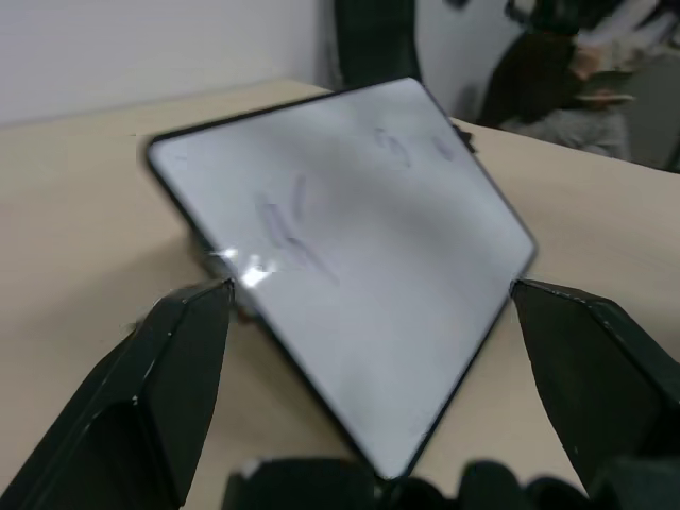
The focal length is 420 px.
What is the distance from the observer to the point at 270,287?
19.1 cm

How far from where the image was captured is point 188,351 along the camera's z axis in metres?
0.073

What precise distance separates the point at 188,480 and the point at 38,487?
0.026 meters

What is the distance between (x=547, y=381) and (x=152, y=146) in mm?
174

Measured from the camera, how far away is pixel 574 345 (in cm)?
7.8

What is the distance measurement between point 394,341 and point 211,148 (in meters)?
0.134

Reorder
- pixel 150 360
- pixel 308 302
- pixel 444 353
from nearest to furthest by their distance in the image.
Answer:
pixel 150 360
pixel 308 302
pixel 444 353

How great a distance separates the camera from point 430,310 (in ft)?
0.816

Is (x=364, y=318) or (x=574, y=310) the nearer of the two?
(x=574, y=310)

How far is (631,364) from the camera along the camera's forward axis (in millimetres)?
64

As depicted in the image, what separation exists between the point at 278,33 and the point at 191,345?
2.719 feet

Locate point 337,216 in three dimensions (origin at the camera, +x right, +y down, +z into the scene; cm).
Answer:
(-0.1, -2.3, 23.6)

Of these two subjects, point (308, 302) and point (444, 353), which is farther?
point (444, 353)

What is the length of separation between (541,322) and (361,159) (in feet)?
0.644

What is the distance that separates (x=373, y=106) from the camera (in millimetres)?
301

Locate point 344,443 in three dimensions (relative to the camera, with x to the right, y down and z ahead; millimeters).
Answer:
(2, 81, 181)

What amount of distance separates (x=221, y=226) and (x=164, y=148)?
0.141 ft

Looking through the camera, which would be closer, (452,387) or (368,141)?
(452,387)

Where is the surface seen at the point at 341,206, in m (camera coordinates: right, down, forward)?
(0.001, -0.029, 0.241)

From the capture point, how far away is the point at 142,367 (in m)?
0.062

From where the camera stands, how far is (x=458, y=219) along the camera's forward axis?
1.016ft

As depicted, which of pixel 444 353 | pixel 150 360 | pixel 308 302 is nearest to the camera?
pixel 150 360

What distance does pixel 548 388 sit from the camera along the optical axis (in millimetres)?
87
